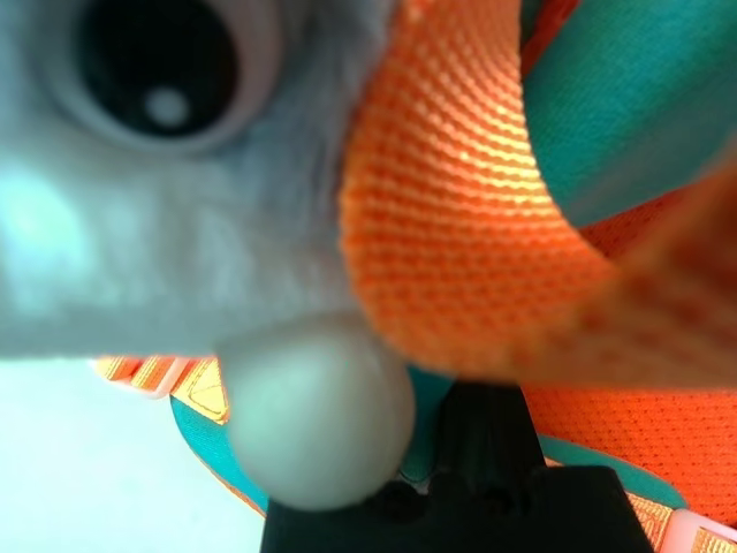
Question: How much is the distance from the spot at pixel (721, 415) to the spot at pixel (54, 449)? Give it in cm.
Answer: 24.1

Question: Say which is nearer to the lens: the spot at pixel (54, 449) or the spot at pixel (699, 510).
Answer: spot at pixel (699, 510)

Question: Which one is farther, camera-wise: the spot at pixel (645, 486) or the spot at pixel (65, 411)?
Answer: spot at pixel (65, 411)

Question: Camera-wise, the spot at pixel (721, 415) or the spot at pixel (137, 452), which is closer?
Answer: spot at pixel (721, 415)

Question: Could you estimate how far the spot at pixel (88, 461) is from the camera? Give it in cm.
Answer: 19.4

